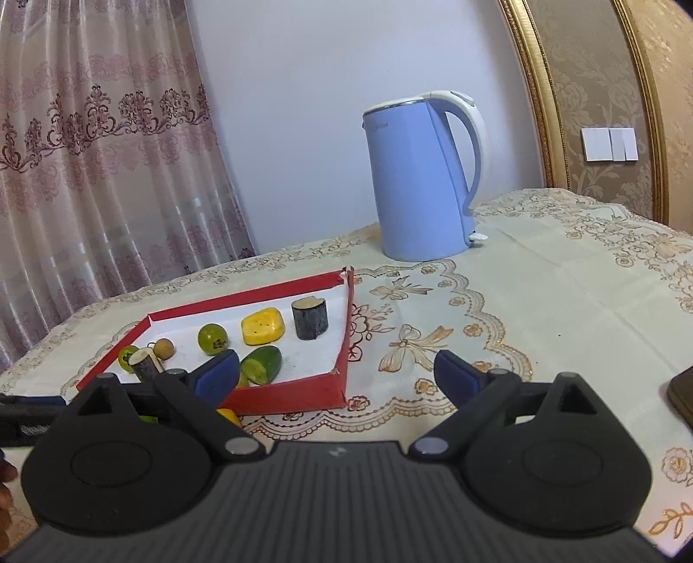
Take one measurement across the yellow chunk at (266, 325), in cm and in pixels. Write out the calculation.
Physical span ≈ 4.8 cm
Edge pixels: (242, 334), (283, 320)
Span in the image = √((283 − 242)² + (334 − 320)²) = 43 px
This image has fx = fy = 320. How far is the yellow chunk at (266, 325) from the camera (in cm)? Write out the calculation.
Distance from the camera = focal length × physical span / span in the image = 320 × 4.8 / 43 = 35.7 cm
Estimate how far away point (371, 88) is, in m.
0.975
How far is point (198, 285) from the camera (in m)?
0.605
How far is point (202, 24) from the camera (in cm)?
107.3
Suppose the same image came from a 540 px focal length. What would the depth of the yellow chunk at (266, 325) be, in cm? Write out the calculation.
Distance from the camera = focal length × physical span / span in the image = 540 × 4.8 / 43 = 60.3 cm
